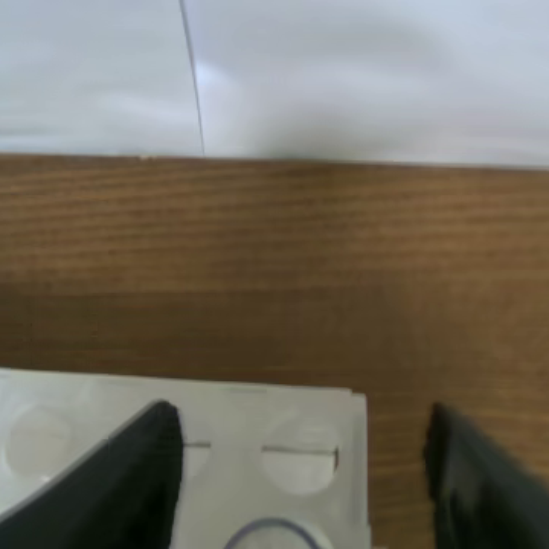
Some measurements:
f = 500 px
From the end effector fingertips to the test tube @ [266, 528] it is 0.031 meters.
